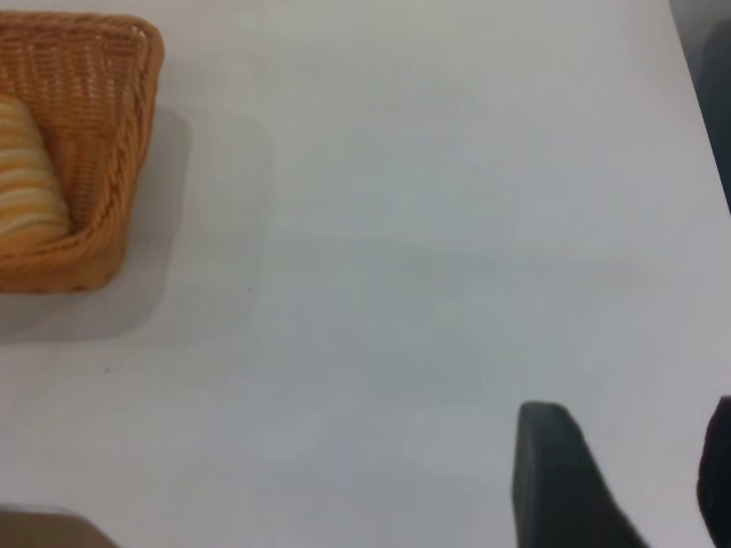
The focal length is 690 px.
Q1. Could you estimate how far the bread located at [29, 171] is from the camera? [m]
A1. Around 0.448 m.

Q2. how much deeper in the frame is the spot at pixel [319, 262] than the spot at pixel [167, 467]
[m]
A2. Around 0.080 m.

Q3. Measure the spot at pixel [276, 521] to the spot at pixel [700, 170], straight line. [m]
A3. Around 0.421 m.

